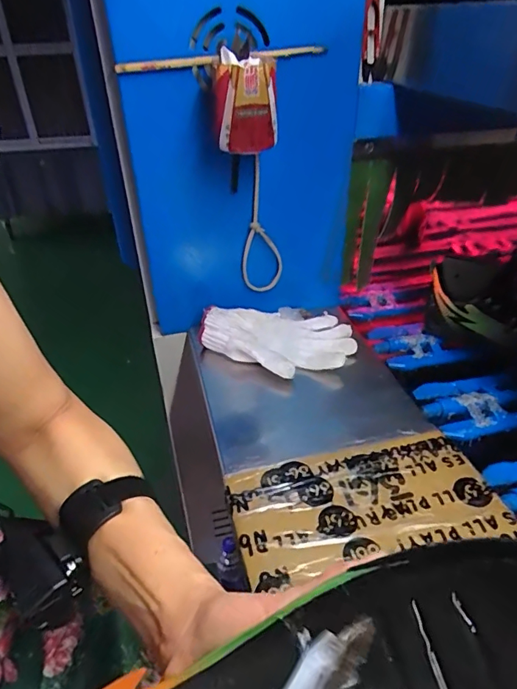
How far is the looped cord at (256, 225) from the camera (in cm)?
63.6
